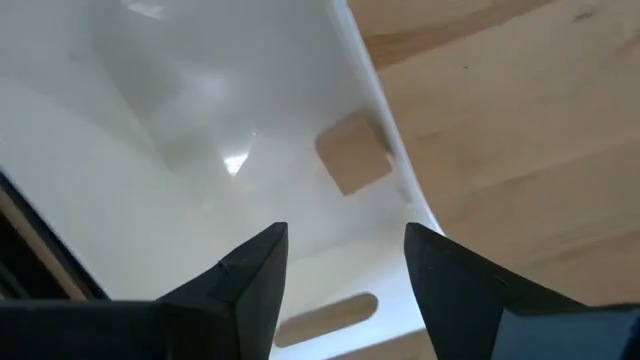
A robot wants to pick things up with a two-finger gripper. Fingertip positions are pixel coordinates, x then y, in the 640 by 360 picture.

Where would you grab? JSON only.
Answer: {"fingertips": [[313, 174], [393, 125]]}

